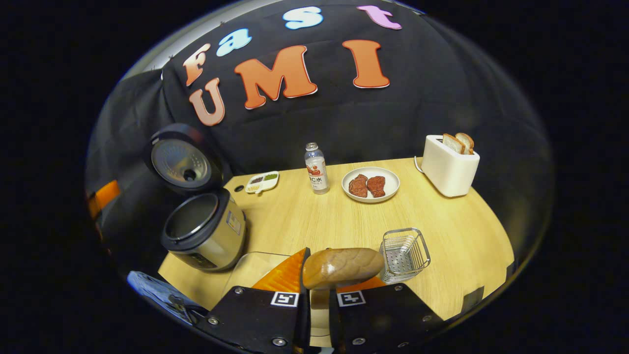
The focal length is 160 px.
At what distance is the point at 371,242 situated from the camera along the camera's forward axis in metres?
0.340

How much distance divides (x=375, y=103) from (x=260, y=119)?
55.3 cm

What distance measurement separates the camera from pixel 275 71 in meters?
0.534

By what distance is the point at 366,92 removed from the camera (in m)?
0.572

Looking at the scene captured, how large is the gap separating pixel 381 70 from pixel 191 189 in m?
0.892

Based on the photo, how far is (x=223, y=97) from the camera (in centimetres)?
61.5

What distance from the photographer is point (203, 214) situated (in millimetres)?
335

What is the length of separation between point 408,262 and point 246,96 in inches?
36.12

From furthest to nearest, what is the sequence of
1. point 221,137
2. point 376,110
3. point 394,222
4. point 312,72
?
point 221,137
point 376,110
point 312,72
point 394,222

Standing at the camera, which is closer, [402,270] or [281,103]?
[402,270]

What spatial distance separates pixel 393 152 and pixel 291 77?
0.638m

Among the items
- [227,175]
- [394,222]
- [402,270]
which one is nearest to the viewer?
[402,270]

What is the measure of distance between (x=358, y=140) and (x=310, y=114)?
268mm

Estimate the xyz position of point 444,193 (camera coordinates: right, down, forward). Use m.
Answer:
(0.409, 0.049, 0.380)

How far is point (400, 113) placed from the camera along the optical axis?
1.964ft

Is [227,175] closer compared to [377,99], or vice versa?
[377,99]

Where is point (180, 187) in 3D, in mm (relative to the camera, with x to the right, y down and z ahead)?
(-428, 27, 361)

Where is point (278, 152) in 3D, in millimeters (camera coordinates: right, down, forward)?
(-196, -167, 809)

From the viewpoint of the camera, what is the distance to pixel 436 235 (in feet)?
0.944

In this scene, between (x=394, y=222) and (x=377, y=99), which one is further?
(x=377, y=99)

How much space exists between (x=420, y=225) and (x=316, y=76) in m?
0.733

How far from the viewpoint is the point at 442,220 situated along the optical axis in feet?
1.054

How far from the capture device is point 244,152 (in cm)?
82.5
